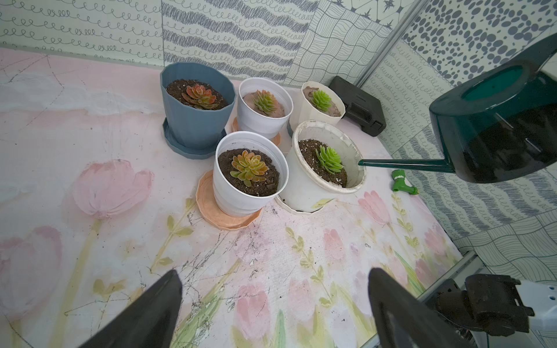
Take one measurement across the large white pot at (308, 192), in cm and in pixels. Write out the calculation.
Physical span ≈ 16.0 cm
Edges: (286, 161), (365, 176)
Span in pixels = √((365 - 286)² + (176 - 161)²) = 80 px
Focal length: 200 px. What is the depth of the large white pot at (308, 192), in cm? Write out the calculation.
Depth = focal length × physical span / span in pixels = 200 × 16.0 / 80 = 40.0 cm
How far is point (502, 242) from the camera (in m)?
0.583
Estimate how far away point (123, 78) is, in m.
0.468
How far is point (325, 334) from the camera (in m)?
0.342
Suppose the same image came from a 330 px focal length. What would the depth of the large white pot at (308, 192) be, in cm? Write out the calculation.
Depth = focal length × physical span / span in pixels = 330 × 16.0 / 80 = 66.0 cm
